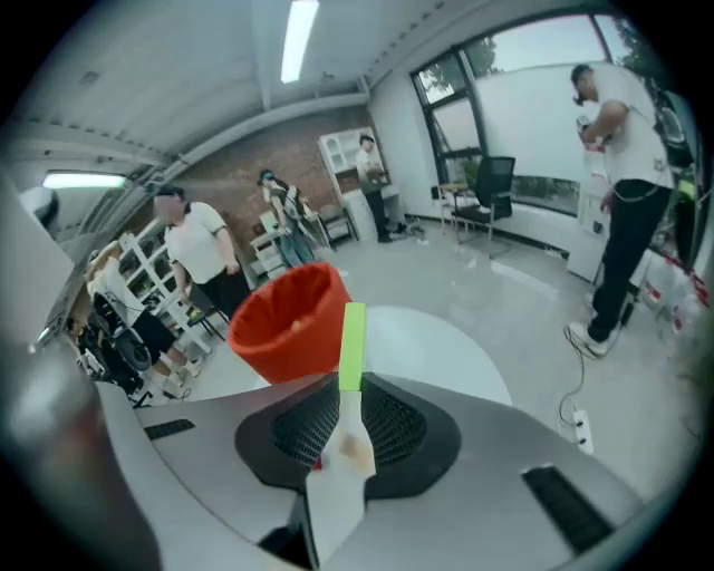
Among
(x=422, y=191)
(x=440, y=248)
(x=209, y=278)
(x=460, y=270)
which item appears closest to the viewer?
(x=209, y=278)

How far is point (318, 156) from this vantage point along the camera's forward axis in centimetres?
248.5

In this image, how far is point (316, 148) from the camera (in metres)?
2.41

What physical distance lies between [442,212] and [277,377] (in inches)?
95.52

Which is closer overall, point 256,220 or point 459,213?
point 459,213

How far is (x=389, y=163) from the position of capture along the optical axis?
9.113 ft

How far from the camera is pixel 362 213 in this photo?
262.9 cm

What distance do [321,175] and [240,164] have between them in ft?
4.62

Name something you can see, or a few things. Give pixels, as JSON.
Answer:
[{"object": "long green block", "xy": [354, 345]}]

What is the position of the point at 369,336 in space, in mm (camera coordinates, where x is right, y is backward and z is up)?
(34, -356, -102)

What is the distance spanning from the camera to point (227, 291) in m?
1.03

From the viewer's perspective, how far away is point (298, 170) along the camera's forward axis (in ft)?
8.13

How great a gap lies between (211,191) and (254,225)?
3.212 feet

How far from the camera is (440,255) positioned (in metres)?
1.72

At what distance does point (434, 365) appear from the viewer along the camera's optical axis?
0.848 ft

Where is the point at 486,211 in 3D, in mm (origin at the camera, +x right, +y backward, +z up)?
(1301, -1314, 762)

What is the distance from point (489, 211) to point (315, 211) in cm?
267.3

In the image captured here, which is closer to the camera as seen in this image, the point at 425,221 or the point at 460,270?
the point at 460,270
